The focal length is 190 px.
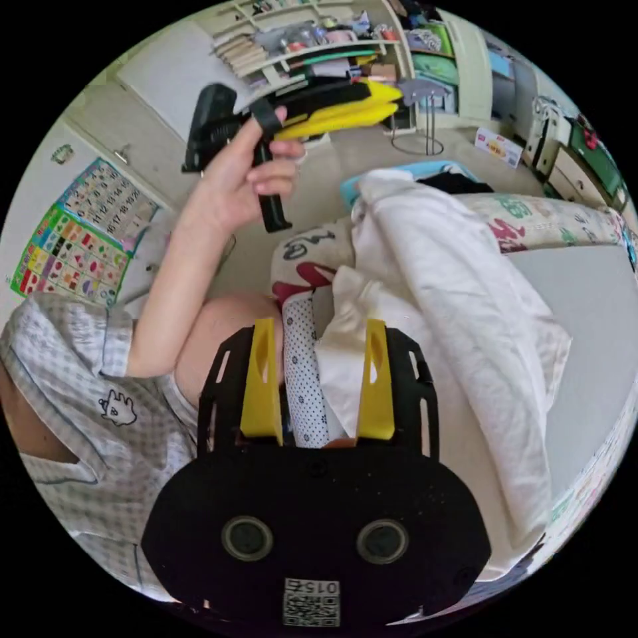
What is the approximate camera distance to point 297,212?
111.0 cm

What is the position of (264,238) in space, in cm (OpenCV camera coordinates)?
(-36.6, -56.8, 114.3)

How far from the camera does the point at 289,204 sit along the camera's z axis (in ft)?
3.770

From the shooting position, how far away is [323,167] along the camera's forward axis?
115.6cm

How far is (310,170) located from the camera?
1195 millimetres

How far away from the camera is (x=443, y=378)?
146 mm

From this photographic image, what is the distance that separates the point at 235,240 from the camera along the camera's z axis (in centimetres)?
124.5

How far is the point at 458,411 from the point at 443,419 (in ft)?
0.054

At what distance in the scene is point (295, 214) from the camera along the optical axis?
1.108 m

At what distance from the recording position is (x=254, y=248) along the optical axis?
1156 millimetres

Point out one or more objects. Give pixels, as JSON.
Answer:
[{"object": "bed", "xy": [585, 306]}]

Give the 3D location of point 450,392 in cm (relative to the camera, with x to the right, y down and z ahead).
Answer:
(12.0, 6.2, 13.9)
